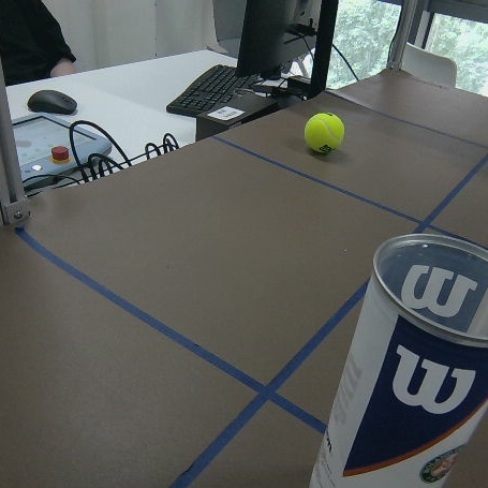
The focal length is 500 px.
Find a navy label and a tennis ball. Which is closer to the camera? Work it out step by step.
Navy label: at (434, 381), depth: about 22.0 cm
Tennis ball: at (325, 131), depth: about 83.5 cm
Compare the depths: 22.0 < 83.5
Answer: navy label
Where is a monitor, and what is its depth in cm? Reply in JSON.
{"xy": [282, 29], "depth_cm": 116.3}
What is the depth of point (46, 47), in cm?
155.9
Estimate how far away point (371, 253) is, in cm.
62.9
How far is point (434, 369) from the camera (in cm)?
21.6
